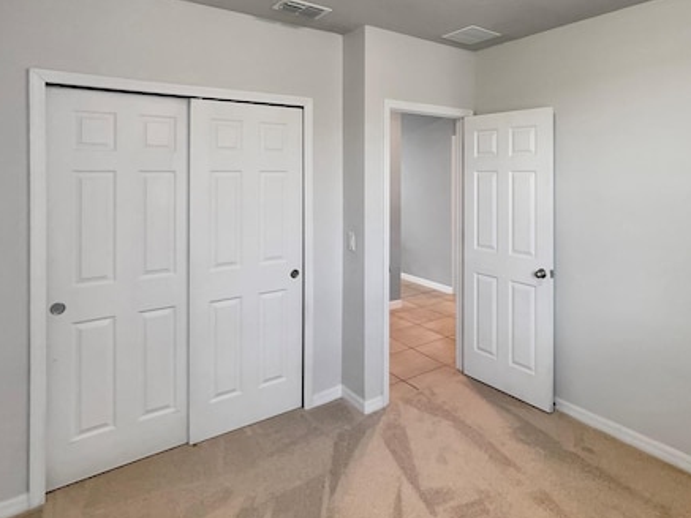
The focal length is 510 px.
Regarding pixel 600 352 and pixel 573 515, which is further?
pixel 600 352

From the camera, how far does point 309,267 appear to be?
3.26 metres

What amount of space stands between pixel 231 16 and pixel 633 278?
2.65 m

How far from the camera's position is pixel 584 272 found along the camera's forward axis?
2.96m

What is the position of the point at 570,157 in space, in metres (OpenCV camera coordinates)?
(1.38, -0.62, 2.99)

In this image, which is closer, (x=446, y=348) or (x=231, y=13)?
(x=231, y=13)

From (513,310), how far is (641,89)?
154 cm

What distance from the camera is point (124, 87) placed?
2.64m

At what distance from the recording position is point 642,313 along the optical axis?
264cm

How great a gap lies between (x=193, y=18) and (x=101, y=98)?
64 cm

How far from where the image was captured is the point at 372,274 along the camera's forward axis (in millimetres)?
3226

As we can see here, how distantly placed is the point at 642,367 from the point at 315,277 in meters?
2.02

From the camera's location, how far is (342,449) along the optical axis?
2.84 m

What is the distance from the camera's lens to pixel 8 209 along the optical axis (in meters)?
2.42

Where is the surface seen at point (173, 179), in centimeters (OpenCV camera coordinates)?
(-89, -42, 283)

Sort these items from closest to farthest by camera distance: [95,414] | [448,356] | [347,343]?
1. [95,414]
2. [347,343]
3. [448,356]

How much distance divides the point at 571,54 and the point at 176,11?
2206 mm

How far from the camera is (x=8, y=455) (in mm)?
2461

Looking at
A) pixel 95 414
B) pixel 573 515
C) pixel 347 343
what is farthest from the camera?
pixel 347 343

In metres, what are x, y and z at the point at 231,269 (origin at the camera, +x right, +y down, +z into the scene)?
(-0.64, 0.06, 3.04)

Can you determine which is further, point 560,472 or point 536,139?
point 536,139

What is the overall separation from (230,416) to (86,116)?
5.79 ft

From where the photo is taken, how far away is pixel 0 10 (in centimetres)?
238
